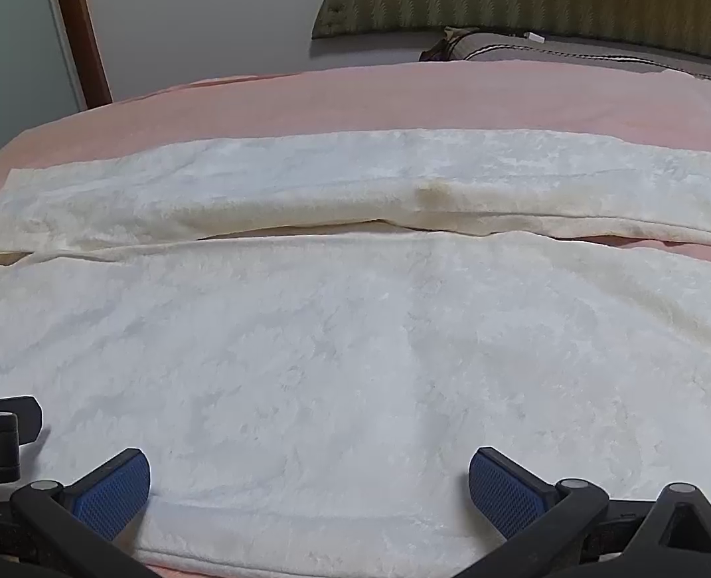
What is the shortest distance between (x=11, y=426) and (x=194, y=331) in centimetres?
9.8

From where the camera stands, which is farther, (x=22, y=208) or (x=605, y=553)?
(x=22, y=208)

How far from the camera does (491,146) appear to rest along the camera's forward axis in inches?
15.54

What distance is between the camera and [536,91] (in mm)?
534

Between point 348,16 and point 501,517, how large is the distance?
4.690 feet

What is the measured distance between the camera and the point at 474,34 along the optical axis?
1164mm

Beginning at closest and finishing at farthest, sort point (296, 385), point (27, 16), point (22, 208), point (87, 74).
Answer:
point (296, 385), point (22, 208), point (27, 16), point (87, 74)

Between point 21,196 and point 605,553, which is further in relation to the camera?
point 21,196

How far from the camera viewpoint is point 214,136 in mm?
480

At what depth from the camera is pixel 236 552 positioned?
0.123 metres

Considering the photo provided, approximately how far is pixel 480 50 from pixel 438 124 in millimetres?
741

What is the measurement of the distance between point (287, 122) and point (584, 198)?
0.321m

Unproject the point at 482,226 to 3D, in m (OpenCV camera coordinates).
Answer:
(0.068, -0.034, 0.260)

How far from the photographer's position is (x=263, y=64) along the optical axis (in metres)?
1.396

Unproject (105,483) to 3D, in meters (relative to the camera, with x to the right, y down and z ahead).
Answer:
(-0.057, 0.044, 0.098)

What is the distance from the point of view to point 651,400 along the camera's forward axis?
0.166m

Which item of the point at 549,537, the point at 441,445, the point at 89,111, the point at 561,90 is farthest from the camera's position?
the point at 89,111

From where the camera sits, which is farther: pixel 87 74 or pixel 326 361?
pixel 87 74

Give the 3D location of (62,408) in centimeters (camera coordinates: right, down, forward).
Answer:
(-12.2, 4.8, 17.7)

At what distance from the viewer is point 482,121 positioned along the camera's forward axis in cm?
45.2

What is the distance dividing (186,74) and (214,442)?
60.73 inches

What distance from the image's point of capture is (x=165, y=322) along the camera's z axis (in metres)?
0.217

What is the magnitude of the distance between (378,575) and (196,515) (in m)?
0.058
